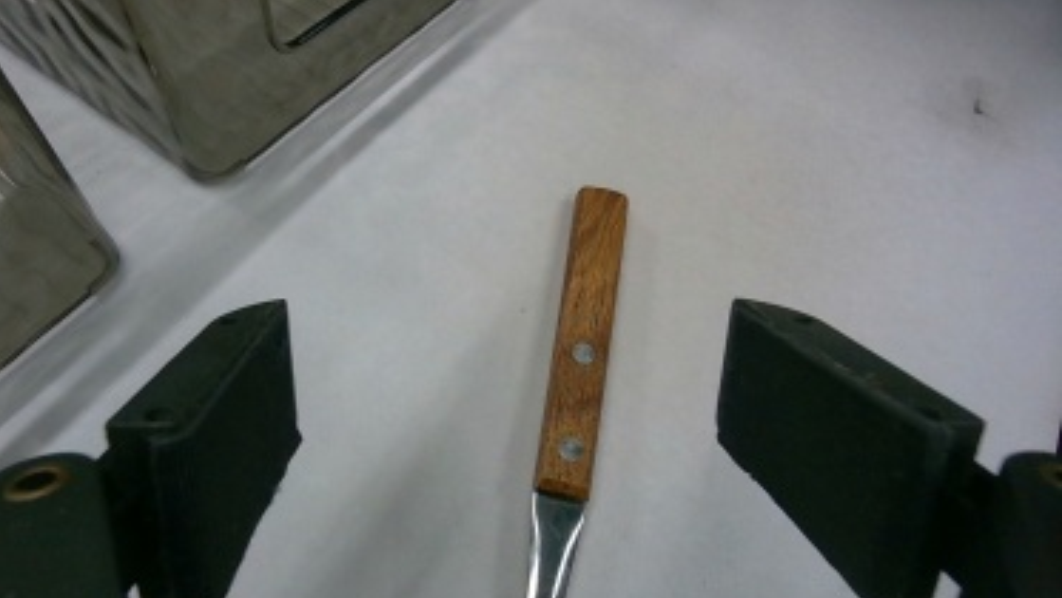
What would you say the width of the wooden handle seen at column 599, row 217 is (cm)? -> 1.4
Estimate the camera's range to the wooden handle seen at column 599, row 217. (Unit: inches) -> 7.4
